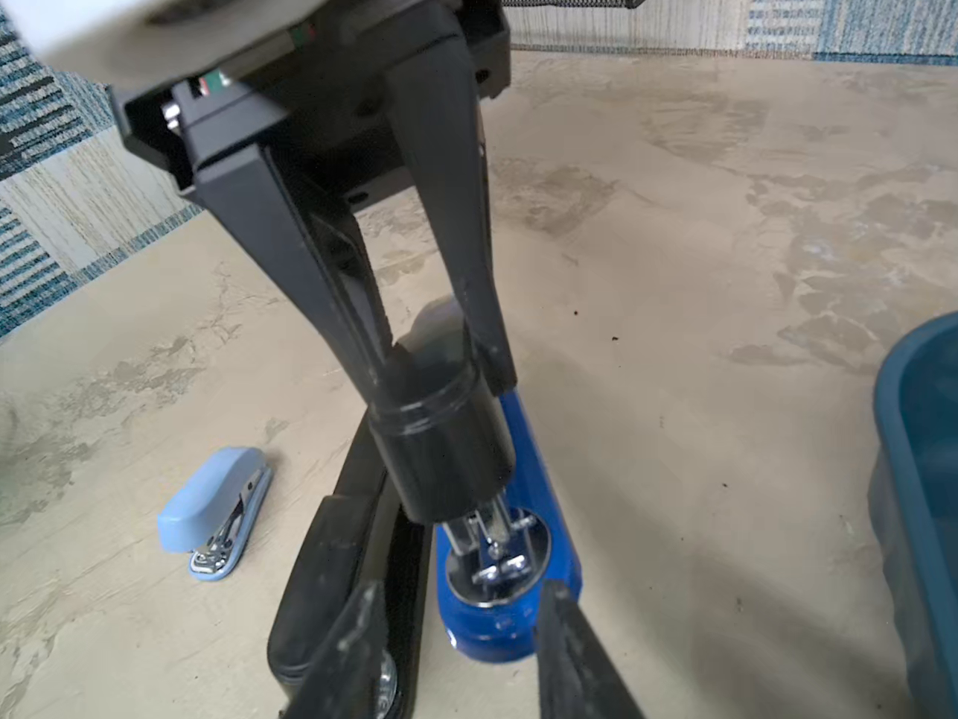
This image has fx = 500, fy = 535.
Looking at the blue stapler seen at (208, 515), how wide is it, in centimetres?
approximately 4.0 centimetres
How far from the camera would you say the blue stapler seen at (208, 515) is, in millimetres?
approximately 243 millimetres
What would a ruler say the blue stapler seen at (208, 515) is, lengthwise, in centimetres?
approximately 5.9 centimetres
